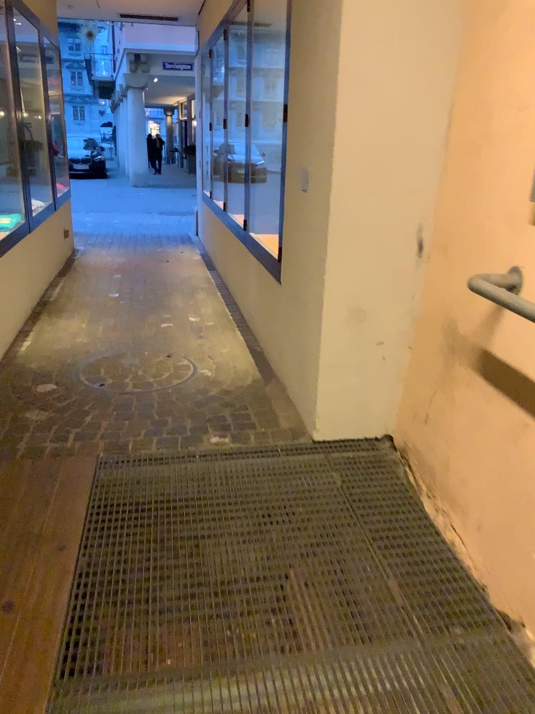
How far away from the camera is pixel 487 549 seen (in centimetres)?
185

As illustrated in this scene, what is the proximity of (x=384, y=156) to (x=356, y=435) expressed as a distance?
3.88 ft

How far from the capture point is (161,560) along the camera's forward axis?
183 centimetres

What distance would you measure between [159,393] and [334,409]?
96cm

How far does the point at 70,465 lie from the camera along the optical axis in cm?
234

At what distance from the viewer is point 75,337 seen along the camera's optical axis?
380 cm

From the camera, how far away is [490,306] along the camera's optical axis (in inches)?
75.7

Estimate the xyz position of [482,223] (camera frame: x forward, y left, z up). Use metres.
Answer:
(1.98, -0.72, 0.42)

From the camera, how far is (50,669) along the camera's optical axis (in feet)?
4.83

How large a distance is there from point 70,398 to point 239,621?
5.41 feet

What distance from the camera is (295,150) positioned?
2576 millimetres

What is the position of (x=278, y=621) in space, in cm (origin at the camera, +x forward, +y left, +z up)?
(163, -3, -75)

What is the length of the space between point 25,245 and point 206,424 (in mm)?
2238

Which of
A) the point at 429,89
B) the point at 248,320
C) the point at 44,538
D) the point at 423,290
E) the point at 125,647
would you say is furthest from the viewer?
the point at 248,320

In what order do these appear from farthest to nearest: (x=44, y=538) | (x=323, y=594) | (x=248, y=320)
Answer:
(x=248, y=320)
(x=44, y=538)
(x=323, y=594)

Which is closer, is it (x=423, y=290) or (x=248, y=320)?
(x=423, y=290)

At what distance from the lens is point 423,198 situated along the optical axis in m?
2.32

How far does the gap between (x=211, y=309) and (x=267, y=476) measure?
2.35 meters

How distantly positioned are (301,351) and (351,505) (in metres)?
0.77

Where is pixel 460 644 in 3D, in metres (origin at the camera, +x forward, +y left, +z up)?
(1.57, -0.52, -0.79)

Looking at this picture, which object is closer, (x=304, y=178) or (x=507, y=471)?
(x=507, y=471)

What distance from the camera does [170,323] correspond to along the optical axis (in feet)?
13.5

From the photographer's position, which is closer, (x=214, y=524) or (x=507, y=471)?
(x=507, y=471)
